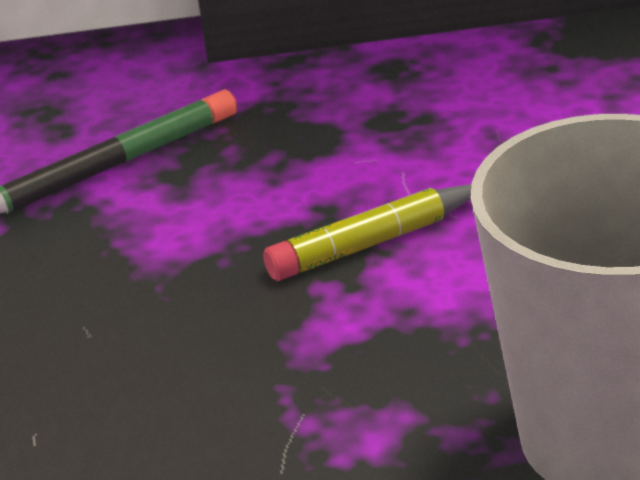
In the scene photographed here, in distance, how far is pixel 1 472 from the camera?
481 millimetres

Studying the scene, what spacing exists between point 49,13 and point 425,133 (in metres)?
0.177

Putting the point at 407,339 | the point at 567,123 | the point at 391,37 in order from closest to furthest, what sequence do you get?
the point at 567,123
the point at 407,339
the point at 391,37

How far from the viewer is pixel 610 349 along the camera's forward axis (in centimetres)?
40.6

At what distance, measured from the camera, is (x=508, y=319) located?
423 millimetres

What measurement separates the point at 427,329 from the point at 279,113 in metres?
0.152

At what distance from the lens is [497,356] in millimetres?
503

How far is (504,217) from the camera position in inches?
17.43

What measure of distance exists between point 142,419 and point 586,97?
233 mm

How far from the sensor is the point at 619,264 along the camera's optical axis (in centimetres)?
46.6

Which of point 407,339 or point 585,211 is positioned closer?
point 585,211

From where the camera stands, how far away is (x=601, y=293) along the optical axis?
0.393 m

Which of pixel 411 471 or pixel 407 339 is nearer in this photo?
pixel 411 471

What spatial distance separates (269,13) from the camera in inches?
26.15

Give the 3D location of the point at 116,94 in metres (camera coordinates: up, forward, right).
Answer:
(0.060, 0.661, -0.084)

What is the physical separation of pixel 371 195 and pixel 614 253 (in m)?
0.137

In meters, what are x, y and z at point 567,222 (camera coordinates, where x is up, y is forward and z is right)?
(0.005, 0.459, 0.071)

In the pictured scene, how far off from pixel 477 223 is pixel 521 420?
0.068 metres

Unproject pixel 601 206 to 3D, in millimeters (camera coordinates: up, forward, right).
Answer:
(10, 458, 81)

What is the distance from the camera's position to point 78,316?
0.540 metres

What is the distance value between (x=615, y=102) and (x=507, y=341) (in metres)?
0.213

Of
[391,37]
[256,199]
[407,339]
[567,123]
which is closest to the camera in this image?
[567,123]
